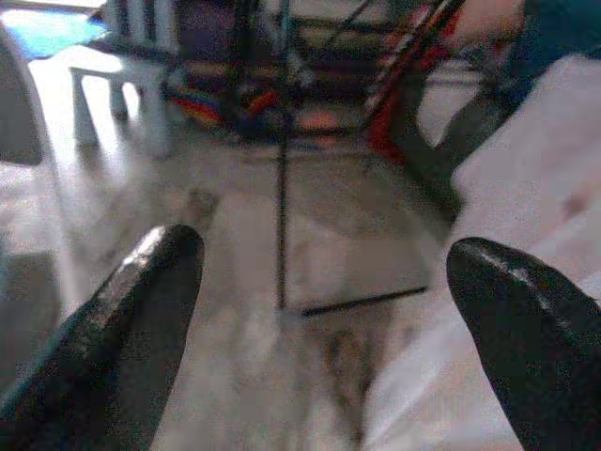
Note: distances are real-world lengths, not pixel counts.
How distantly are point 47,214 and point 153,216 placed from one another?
25.60 inches

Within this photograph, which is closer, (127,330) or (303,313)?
(127,330)

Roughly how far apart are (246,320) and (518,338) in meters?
0.852

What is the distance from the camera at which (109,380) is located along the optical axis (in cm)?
5.8

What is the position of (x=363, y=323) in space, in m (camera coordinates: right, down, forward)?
(0.145, 0.240, 0.923)

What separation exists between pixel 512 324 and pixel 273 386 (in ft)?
2.597

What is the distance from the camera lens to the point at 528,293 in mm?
72

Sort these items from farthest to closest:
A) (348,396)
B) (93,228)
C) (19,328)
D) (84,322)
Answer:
(93,228)
(348,396)
(19,328)
(84,322)

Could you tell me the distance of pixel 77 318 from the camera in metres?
0.063

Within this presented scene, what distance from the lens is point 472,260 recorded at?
92 millimetres

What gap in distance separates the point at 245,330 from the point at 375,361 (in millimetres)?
301

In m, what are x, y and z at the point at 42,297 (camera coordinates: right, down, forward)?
(-0.298, 0.083, 0.433)

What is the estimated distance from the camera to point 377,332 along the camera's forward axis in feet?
2.990

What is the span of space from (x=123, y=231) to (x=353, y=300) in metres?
0.623

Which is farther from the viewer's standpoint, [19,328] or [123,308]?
[19,328]

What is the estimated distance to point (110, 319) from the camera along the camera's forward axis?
6.2 centimetres

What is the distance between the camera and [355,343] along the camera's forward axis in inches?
34.84

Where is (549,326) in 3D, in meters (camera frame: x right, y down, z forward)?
(0.043, 0.018, 0.066)

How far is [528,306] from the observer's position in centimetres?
7.2

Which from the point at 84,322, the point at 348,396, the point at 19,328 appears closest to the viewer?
the point at 84,322

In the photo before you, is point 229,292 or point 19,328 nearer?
point 19,328

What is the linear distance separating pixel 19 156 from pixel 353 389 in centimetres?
72.1

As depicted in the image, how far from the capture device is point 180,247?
0.086 m
